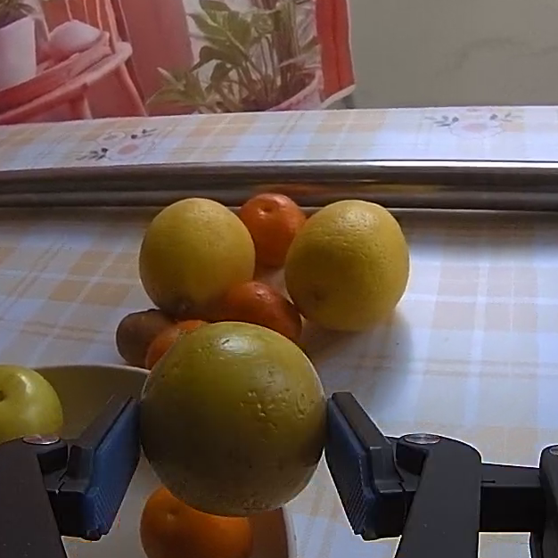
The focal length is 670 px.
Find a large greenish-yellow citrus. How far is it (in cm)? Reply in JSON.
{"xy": [234, 414], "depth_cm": 12.1}
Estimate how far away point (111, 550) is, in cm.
22.1
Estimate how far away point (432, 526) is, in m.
0.072
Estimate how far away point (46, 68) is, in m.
0.881
